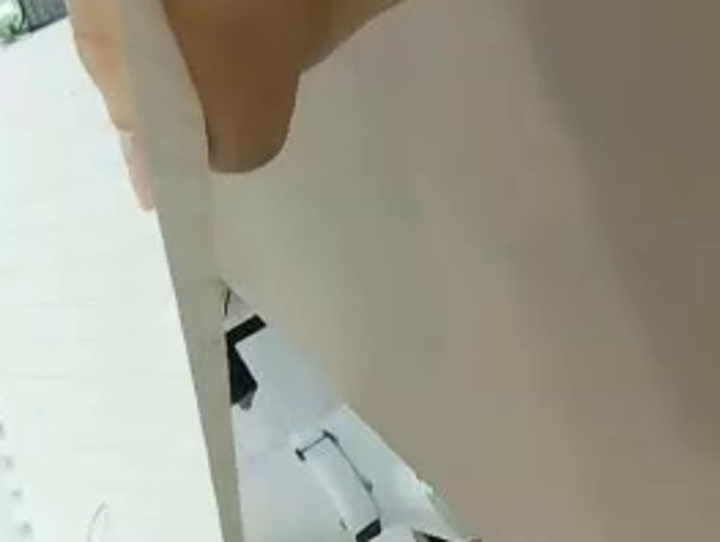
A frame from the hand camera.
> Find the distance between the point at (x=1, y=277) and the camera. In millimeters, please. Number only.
200
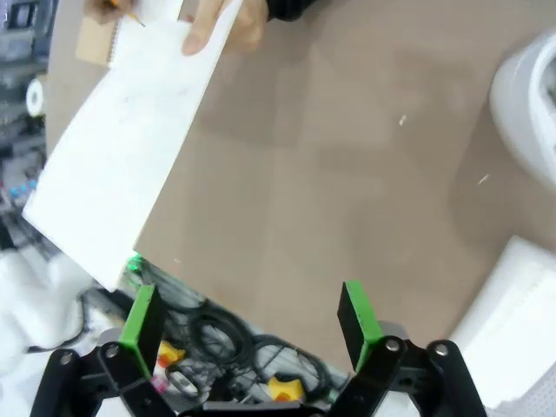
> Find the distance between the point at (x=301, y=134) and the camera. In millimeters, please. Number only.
354
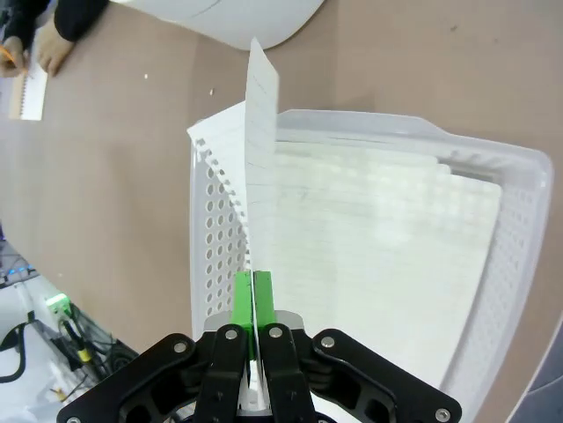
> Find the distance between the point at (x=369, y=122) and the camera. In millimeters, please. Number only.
154
